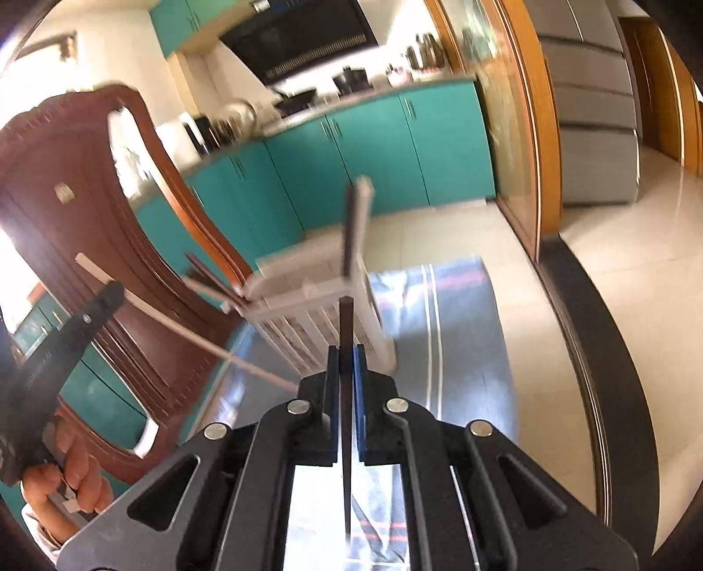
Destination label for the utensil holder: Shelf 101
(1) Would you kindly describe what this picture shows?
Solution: A black gripper holds a dark stick upright in front of a white slatted holder on a cloth-covered table, with a second gripper at the left and a kitchen behind.
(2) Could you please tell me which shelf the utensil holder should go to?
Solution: The utensil holder should go to Shelf 101.
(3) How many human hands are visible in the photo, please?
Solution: One hand
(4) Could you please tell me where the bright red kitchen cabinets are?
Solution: The kitchen cabinets are actually teal green, and they are in the background.
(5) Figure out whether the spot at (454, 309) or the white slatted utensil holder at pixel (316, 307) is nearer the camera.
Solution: That would be the white slatted utensil holder at pixel (316, 307).
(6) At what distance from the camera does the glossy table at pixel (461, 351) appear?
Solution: The depth is 32.0 cm.
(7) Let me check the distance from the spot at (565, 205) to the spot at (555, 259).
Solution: Around 53.7 cm, point to point.
